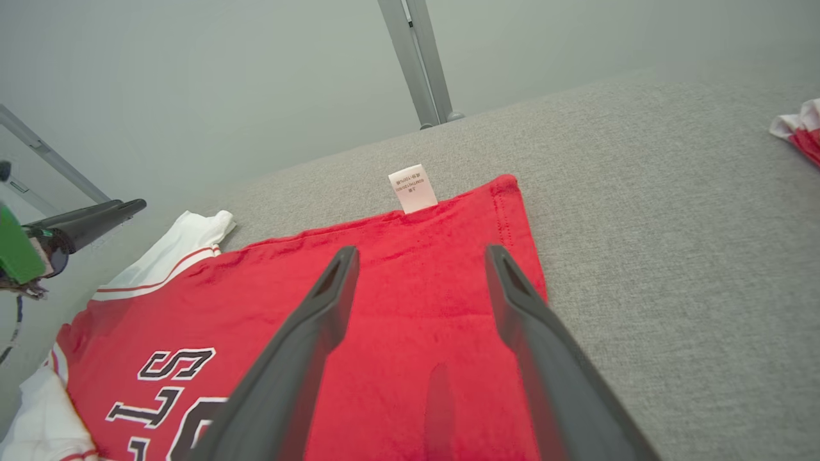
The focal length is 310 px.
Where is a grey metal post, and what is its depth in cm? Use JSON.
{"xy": [416, 64], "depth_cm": 55.0}
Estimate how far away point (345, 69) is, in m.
0.548
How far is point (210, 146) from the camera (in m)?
0.711
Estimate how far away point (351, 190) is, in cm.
30.7
